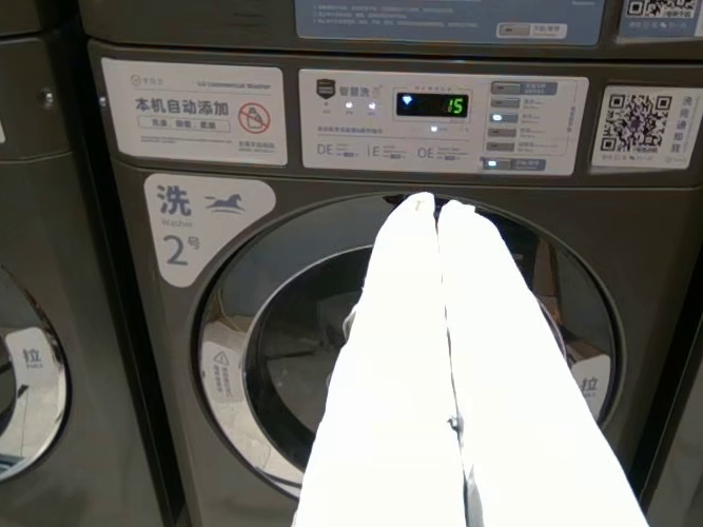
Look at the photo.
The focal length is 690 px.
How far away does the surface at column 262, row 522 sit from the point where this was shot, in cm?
Estimated at 106.1 centimeters.
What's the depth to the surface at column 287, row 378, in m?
Looks like 0.914 meters.
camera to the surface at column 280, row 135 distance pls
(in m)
Estimated at 0.710 meters.
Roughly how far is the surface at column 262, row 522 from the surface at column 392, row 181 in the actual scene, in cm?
Best guess: 61.4 centimeters.
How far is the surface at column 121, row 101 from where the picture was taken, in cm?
It's 71.7 centimeters away.
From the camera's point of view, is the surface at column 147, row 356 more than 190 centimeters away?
no
